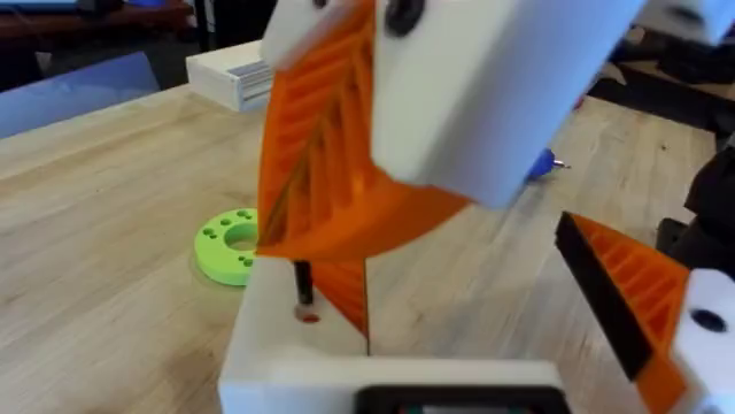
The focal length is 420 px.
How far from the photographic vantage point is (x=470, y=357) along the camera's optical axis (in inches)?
13.00

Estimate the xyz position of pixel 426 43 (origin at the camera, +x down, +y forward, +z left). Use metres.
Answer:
(-0.035, 0.087, -0.013)

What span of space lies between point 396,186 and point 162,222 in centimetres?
38.0

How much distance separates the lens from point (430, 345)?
0.335 metres

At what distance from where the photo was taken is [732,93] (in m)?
1.069

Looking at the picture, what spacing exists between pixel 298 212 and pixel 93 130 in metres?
0.540

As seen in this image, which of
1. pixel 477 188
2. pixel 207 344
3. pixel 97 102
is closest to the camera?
pixel 477 188

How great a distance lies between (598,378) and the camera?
327 millimetres

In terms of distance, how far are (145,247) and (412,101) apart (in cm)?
37.1

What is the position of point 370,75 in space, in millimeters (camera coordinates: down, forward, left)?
(-37, 115, -2)

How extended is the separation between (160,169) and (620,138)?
27.42 inches

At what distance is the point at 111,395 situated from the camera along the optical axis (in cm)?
27.8

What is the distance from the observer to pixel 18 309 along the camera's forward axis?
0.321m

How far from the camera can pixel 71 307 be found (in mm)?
328

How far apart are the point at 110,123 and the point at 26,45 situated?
35.48 inches

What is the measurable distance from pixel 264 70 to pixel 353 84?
57.3cm

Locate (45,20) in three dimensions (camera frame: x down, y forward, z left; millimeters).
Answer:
(-520, 1138, 869)

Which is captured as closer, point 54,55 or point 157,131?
point 157,131

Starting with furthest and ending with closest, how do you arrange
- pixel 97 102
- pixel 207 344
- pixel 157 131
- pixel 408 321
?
pixel 97 102 → pixel 157 131 → pixel 408 321 → pixel 207 344

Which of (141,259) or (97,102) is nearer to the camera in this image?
(141,259)

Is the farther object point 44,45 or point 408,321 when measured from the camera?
point 44,45

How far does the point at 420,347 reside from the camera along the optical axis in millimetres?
332

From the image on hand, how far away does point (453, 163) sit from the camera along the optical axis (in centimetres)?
8.8
